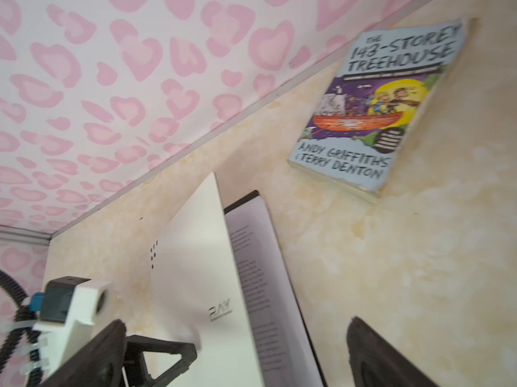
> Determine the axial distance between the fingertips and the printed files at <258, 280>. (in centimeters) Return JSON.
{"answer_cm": 17.7}
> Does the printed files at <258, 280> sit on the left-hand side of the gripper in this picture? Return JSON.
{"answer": false}
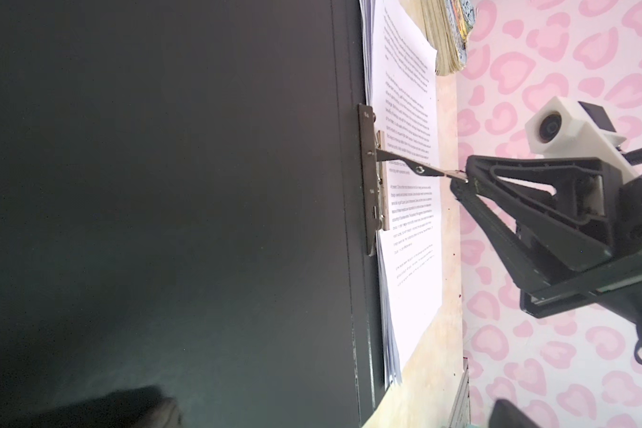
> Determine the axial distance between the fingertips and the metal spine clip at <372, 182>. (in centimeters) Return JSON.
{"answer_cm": 15.4}
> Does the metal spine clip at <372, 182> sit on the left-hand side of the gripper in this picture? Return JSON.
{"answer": false}
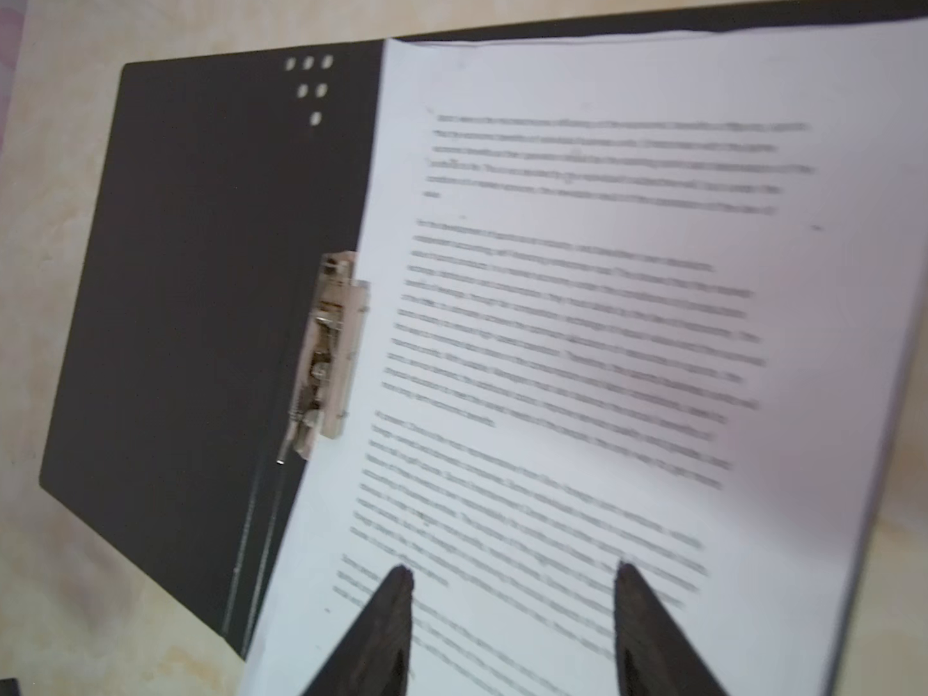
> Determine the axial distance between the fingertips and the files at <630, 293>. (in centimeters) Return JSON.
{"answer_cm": 8.7}
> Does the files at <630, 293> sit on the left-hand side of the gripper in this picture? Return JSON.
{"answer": false}
